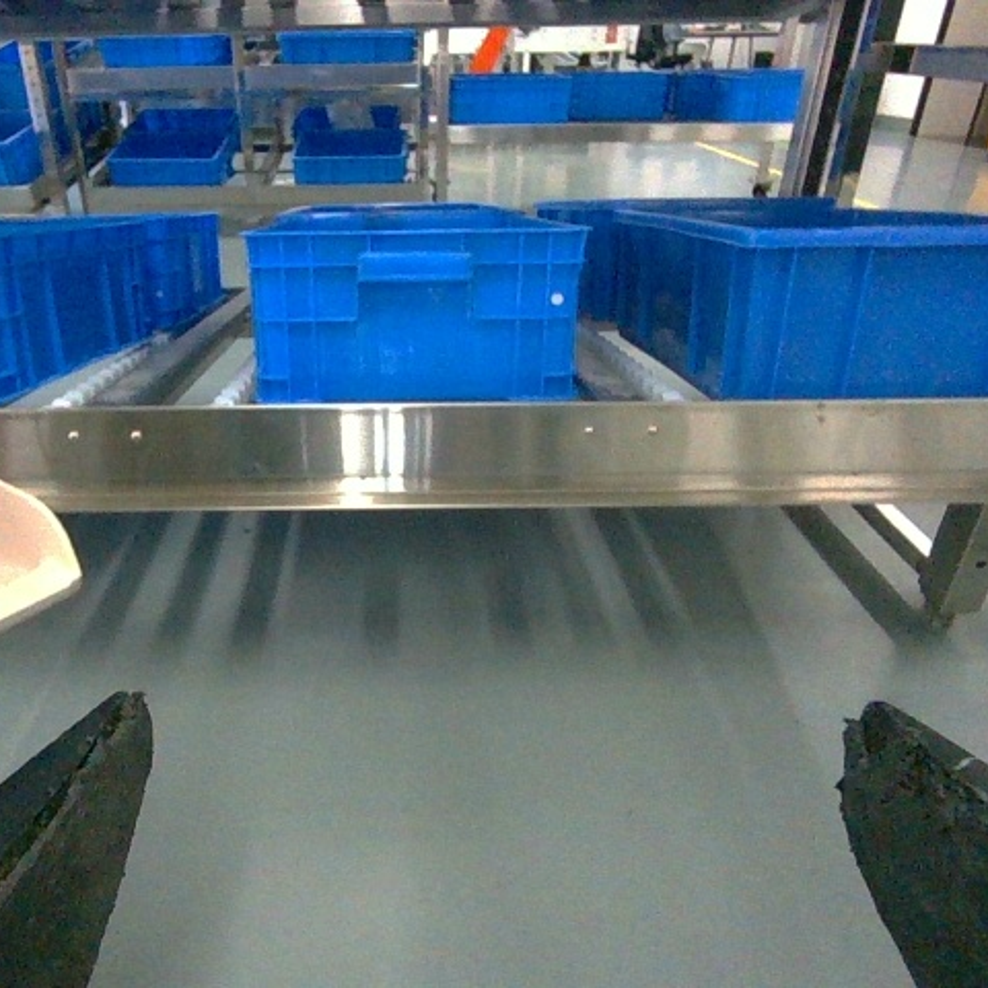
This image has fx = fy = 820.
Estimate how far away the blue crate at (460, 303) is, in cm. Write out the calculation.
Physical size ≈ 28.7 cm
Edges: (254, 303), (575, 303)
Size in pixels = 575 - 254 = 321 px
Distance = focal length · physical size / size in pixels = 820 · 28.7 / 321 = 73.3 cm
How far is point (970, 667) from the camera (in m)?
0.956
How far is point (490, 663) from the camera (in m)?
0.997
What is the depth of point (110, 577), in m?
1.162
